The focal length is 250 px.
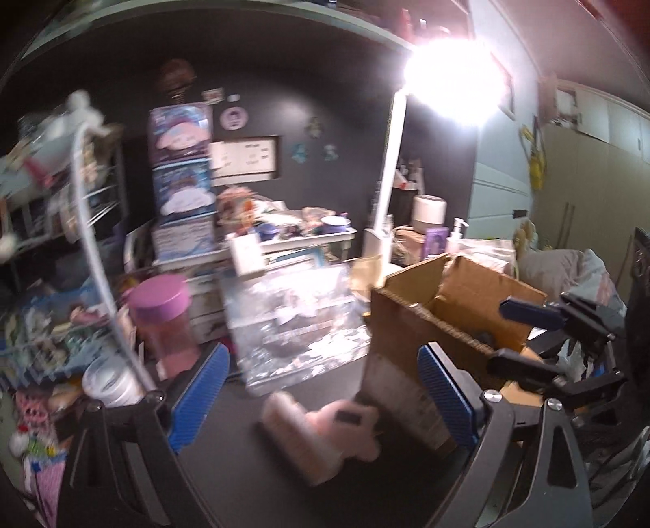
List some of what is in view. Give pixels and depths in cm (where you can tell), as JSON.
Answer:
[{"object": "pink-lidded bottle", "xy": [162, 320], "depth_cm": 21.0}, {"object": "lit lamp", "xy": [389, 171], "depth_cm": 46.2}, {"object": "clear plastic bag", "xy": [293, 320]}, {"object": "cardboard box", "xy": [410, 365], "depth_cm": 22.0}, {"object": "pink soft toy", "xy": [320, 435], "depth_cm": 22.4}, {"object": "white tub", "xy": [109, 382]}]

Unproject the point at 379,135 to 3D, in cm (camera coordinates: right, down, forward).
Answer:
(15.1, -38.1, 59.5)

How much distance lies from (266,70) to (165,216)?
1.222 feet

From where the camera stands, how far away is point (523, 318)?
141 mm

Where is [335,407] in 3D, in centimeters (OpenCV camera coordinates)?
(1.4, 15.4, 25.9)

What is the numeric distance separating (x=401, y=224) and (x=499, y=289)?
0.43 m

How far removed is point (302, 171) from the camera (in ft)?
1.77

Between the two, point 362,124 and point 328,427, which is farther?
point 362,124

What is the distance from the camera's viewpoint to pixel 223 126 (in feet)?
1.33

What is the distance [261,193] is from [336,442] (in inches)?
19.12

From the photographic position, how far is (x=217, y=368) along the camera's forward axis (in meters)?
0.10

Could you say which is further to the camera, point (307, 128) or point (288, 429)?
point (307, 128)

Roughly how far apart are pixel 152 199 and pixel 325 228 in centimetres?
34.2

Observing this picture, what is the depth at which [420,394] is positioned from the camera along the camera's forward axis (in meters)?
0.22

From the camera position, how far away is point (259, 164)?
500 millimetres

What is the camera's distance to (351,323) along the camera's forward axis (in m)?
0.42

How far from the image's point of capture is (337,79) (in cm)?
46.9

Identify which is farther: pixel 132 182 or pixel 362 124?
pixel 362 124
